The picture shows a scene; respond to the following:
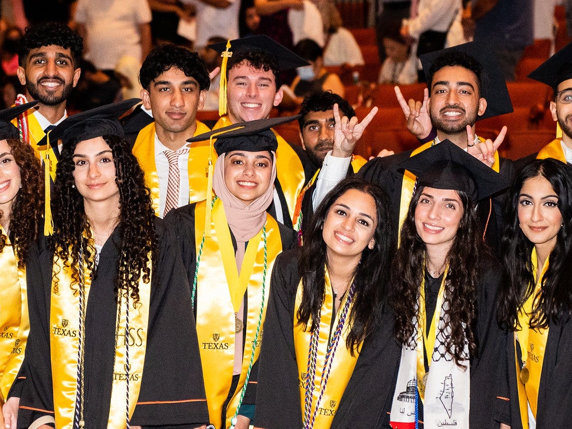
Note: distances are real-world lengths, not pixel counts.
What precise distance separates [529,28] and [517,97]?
530 mm

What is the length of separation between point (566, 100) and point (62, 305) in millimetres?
2322

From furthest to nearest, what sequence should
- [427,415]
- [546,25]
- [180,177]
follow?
[546,25]
[180,177]
[427,415]

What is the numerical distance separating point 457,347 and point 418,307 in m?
0.20

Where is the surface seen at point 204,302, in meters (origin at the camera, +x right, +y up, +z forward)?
(-0.31, -0.33, 3.95)

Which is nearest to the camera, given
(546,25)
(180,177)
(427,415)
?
(427,415)

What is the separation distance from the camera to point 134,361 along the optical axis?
3726 mm

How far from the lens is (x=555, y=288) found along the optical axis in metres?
3.60

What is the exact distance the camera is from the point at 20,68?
510 centimetres

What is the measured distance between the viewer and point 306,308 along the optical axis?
374cm

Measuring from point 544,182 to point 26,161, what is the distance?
6.14 feet

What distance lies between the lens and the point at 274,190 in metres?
4.53

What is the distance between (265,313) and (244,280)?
0.24 metres

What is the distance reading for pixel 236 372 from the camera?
4.05m

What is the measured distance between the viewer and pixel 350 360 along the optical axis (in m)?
3.71

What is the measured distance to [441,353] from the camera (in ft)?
12.1

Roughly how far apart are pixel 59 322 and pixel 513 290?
5.28ft

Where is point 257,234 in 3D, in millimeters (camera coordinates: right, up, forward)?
(-110, -78, 4065)

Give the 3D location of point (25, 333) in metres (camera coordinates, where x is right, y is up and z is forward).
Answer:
(-0.96, -0.43, 3.82)

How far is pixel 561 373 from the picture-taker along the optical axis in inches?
139

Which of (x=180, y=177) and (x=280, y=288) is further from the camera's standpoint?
(x=180, y=177)

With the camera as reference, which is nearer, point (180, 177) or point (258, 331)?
point (258, 331)

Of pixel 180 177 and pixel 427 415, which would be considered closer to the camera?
pixel 427 415
